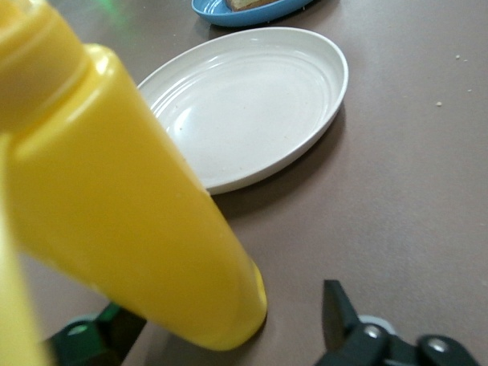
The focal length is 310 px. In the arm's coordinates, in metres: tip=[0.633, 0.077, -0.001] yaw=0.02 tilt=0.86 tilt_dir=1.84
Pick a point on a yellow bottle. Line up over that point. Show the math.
Yellow bottle: at (106, 201)
Where the gripper would land: (240, 289)
Error right in the picture: about 0.008 m, ignoring height (the point only appears left of the landing spot because of the viewpoint)
Error up in the picture: about -0.021 m, ignoring height (the point only appears above the landing spot because of the viewpoint)
Picture right, in the arm's axes = (cos(yaw), sin(yaw)) = (cos(0.02), sin(0.02)) = (1.000, 0.020)
Picture up, in the arm's axes = (-sin(yaw), cos(yaw)) = (-0.020, 1.000)
Move = error right * picture right + error up * picture up = 0.008 * (1.000, 0.020) + (-0.021) * (-0.020, 1.000) = (0.008, -0.021) m
Target = tip + move = (0.633, 0.077) + (0.008, -0.021) = (0.641, 0.056) m
Length of the move = sqrt(0.008^2 + (-0.021)^2) = 0.022 m
Lined up to begin with (within 0.02 m)? 0.022 >= 0.02, so no
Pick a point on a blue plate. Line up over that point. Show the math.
Blue plate: at (209, 5)
Where the gripper would land: (240, 289)
Error right in the picture: about -0.053 m
Error up in the picture: about 0.400 m
Picture right, in the arm's axes = (cos(yaw), sin(yaw)) = (cos(0.02), sin(0.02)) = (1.000, 0.020)
Picture up, in the arm's axes = (-sin(yaw), cos(yaw)) = (-0.020, 1.000)
Move = error right * picture right + error up * picture up = -0.053 * (1.000, 0.020) + 0.400 * (-0.020, 1.000) = (-0.061, 0.399) m
Target = tip + move = (0.633, 0.077) + (-0.061, 0.399) = (0.572, 0.476) m
Length of the move = sqrt((-0.061)^2 + 0.399^2) = 0.404 m
Lined up to begin with (within 0.02 m)? 0.404 >= 0.02, so no
